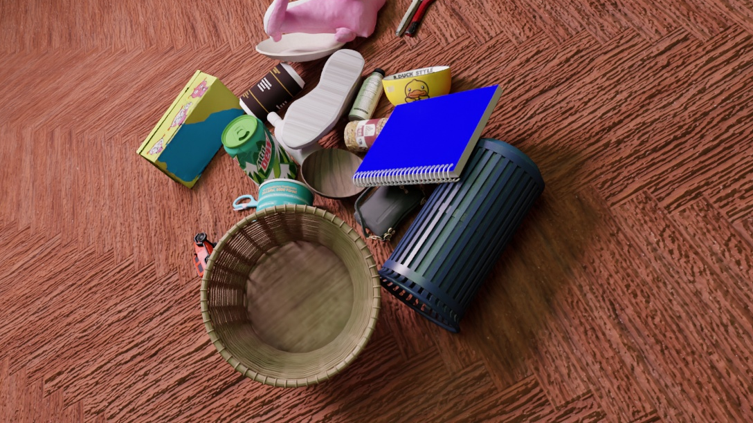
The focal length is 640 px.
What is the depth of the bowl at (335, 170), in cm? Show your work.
Endpoints: (300, 167), (358, 167)
Physical size ≈ 10.0 cm
Size in pixels = 358 − 300 = 58 px
Depth = focal length × physical size ÷ size in pixels = 640 × 10.0 ÷ 58 = 110.3 cm
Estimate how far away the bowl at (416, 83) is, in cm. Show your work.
Endpoints: (384, 91), (451, 76)
Physical size ≈ 11.8 cm
Size in pixels = √((451 − 384)² + (91 − 76)²) = 69 px
Depth = focal length × physical size ÷ size in pixels = 640 × 11.8 ÷ 69 = 109.4 cm
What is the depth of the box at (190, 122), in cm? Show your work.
Endpoints: (225, 85), (161, 171)
Physical size ≈ 22.6 cm
Size in pixels = √((225 − 161)² + (171 − 85)²) = 107 px
Depth = focal length × physical size ÷ size in pixels = 640 × 22.6 ÷ 107 = 135.2 cm
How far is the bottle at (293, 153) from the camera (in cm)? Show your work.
Endpoints: (269, 112), (309, 155)
Physical size ≈ 11.1 cm
Size in pixels = √((309 − 269)² + (155 − 112)²) = 59 px
Depth = focal length × physical size ÷ size in pixels = 640 × 11.1 ÷ 59 = 120.4 cm
